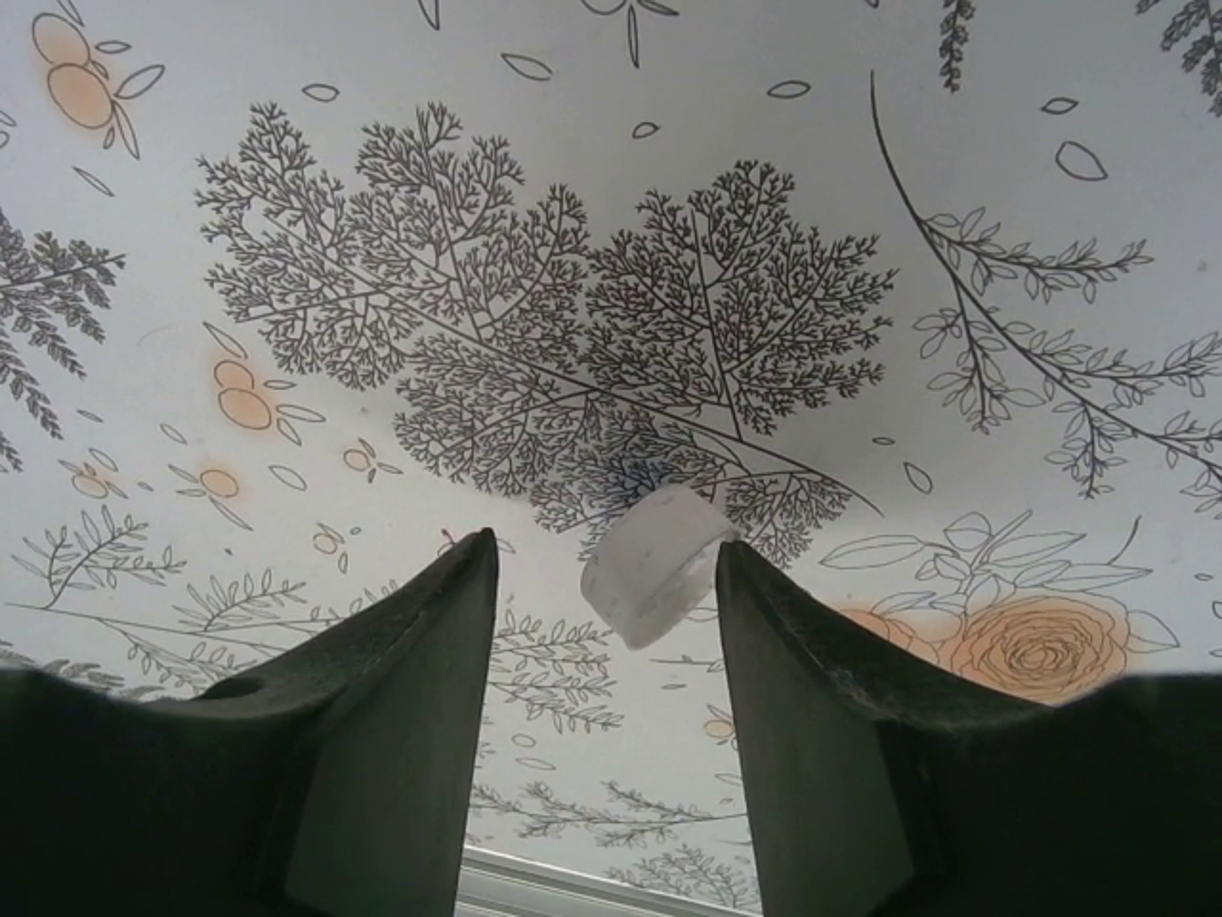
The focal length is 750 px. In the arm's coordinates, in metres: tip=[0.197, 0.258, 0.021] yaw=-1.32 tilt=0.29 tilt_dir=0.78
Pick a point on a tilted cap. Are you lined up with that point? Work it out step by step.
Tilted cap: pixel (655, 564)
Spot straight below the gripper: (605, 552)
Error right in the picture ≈ 0.011 m
Error up in the picture ≈ 0.006 m
Picture right, in the arm's axes = (cos(yaw), sin(yaw)) = (cos(-1.32), sin(-1.32)) = (0.248, -0.969)
Picture up, in the arm's axes = (-sin(yaw), cos(yaw)) = (0.969, 0.248)
Move = error right × picture right + error up × picture up = 0.011 × (0.248, -0.969) + 0.006 × (0.969, 0.248) = (0.009, -0.009) m
New position = tip + move = (0.197, 0.258) + (0.009, -0.009) = (0.206, 0.249) m
Distance to move = √(0.009² + (-0.009)²) = 0.013 m
Lined up (within 0.02 m)? 0.013 < 0.02, so yes
